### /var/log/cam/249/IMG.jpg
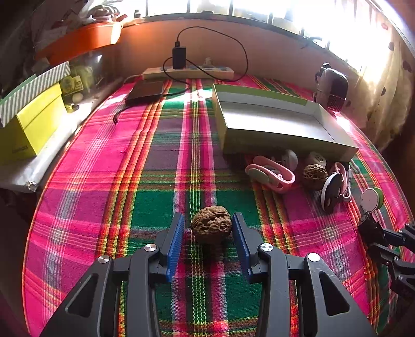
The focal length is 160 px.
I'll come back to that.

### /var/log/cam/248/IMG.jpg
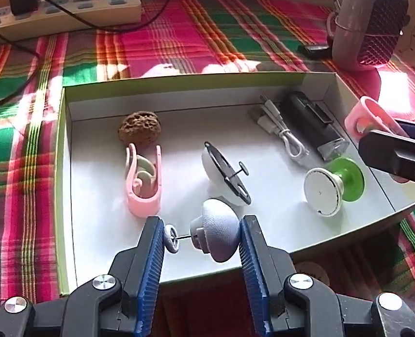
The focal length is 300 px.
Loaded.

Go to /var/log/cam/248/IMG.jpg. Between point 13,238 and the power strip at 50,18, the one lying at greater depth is the power strip at 50,18.
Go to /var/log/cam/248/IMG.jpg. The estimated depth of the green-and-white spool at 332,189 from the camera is 177 millimeters.
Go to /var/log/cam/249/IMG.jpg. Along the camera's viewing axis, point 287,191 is 153 millimeters out.
